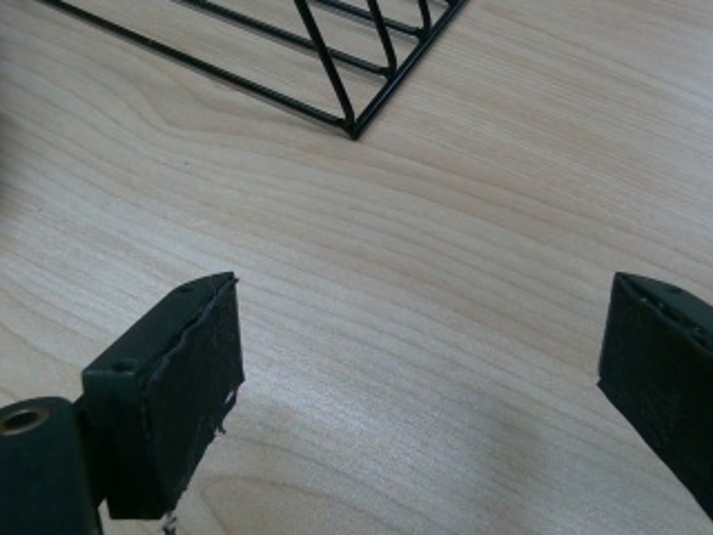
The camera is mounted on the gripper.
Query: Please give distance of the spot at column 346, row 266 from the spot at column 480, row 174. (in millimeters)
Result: 60
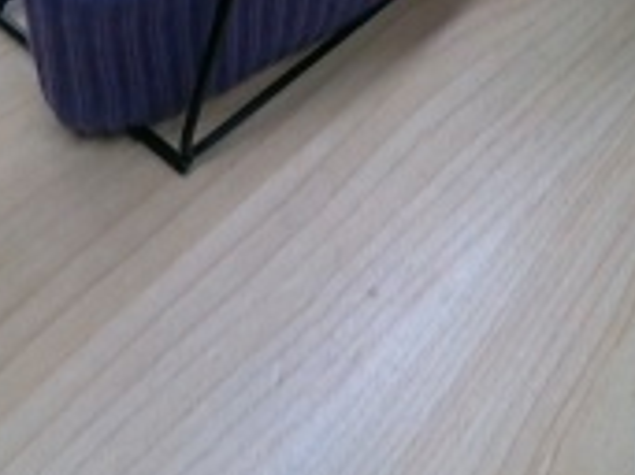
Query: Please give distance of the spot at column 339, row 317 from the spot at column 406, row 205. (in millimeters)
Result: 39
